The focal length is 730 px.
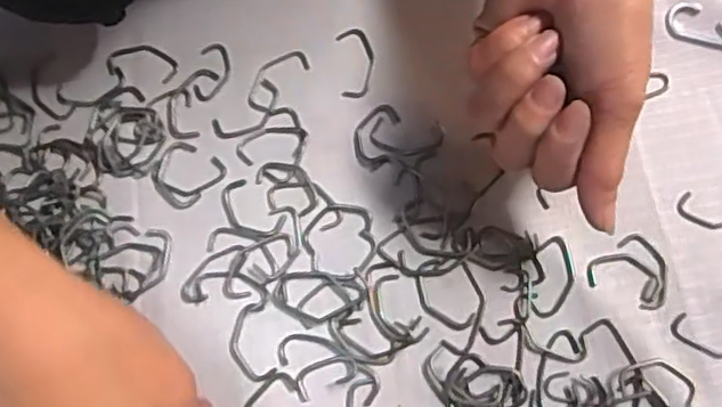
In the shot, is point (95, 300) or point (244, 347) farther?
point (244, 347)

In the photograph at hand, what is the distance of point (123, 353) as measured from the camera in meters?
0.256

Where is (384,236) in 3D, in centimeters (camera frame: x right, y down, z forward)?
(1.2, 1.5, 34.8)

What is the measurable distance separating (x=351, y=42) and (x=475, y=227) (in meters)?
0.116

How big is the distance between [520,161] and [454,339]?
91mm

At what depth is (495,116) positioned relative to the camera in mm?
283

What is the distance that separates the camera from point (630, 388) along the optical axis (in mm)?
314

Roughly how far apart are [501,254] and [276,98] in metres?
0.138

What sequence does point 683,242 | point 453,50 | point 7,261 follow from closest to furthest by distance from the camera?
point 7,261, point 683,242, point 453,50

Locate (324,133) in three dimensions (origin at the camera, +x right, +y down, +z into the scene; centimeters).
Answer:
(-1.7, -3.5, 36.6)

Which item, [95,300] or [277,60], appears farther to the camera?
[277,60]

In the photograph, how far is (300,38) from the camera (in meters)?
0.380

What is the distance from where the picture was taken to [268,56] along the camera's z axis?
38.1 centimetres

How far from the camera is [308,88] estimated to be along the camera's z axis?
37.3 centimetres

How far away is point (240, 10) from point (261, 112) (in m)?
0.059

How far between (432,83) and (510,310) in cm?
11.8

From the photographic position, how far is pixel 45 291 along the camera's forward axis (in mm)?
247

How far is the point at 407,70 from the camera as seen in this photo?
366mm

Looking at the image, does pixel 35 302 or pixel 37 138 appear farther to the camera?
pixel 37 138

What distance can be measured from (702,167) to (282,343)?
0.214 metres

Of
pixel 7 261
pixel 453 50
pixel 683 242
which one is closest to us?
pixel 7 261

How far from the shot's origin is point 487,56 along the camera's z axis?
0.282m

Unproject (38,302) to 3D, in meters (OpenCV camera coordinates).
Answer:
(-0.100, 0.030, 0.245)
